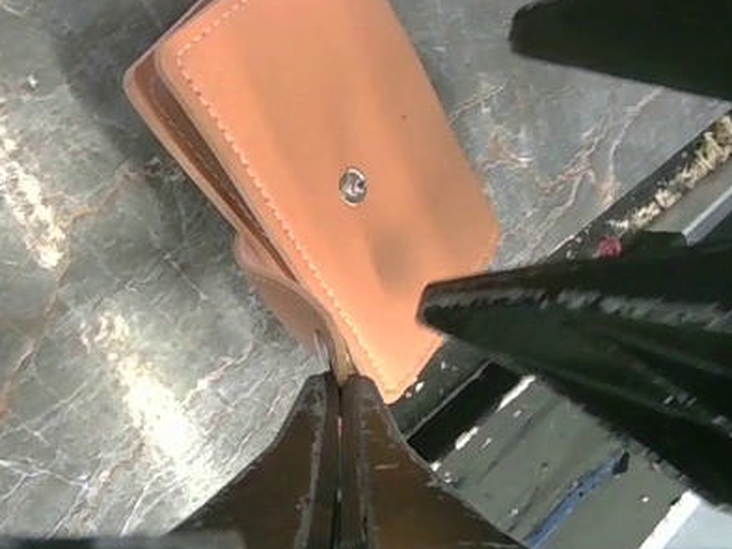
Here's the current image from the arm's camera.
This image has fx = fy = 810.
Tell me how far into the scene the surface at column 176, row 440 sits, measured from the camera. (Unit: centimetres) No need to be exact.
20 centimetres or so.
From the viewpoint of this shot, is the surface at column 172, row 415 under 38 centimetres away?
Yes
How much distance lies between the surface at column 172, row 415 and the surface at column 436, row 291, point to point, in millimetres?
~77 millimetres
